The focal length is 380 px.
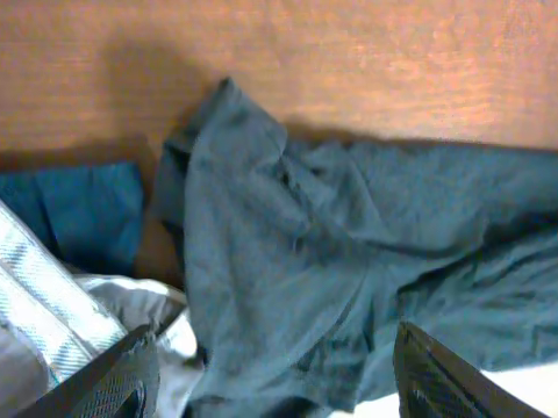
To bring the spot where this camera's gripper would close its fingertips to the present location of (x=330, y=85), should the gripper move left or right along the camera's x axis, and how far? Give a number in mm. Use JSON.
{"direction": "right", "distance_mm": 40}

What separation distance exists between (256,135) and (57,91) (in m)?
0.128

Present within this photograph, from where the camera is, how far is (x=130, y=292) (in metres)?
0.240

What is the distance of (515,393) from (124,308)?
0.423 m

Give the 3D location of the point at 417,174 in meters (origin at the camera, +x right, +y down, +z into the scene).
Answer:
(0.117, -0.029, 0.319)

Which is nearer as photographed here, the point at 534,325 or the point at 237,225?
the point at 237,225

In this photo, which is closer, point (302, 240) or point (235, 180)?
point (235, 180)

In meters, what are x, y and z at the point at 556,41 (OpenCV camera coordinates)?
(0.254, -0.154, 0.342)

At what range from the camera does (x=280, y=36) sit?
0.270m

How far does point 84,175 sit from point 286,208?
13.4cm

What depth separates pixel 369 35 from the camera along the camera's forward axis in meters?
0.289

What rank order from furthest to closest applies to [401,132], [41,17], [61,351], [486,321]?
[486,321]
[401,132]
[41,17]
[61,351]

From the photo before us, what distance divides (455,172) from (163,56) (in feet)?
0.830

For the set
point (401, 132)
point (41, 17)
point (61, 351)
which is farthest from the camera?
point (401, 132)

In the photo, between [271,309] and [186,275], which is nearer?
[186,275]

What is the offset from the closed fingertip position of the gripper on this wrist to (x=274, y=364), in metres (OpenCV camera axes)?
(-0.002, 0.080, 0.182)

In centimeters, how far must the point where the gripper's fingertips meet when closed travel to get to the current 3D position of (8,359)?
16.7

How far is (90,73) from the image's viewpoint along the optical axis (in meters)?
0.240

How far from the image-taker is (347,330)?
30.3 centimetres

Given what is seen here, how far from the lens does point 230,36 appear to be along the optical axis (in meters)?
0.260

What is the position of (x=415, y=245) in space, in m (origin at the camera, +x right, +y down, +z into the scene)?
(0.113, 0.030, 0.313)

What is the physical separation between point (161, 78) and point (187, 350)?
18.5 cm

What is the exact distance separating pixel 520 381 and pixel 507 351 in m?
0.103

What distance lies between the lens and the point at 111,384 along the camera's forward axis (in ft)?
0.228

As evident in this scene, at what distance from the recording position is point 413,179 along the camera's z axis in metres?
0.316

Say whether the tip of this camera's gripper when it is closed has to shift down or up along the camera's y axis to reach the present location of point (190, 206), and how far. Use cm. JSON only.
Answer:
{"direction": "up", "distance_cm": 3.6}

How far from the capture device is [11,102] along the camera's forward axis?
0.230 meters
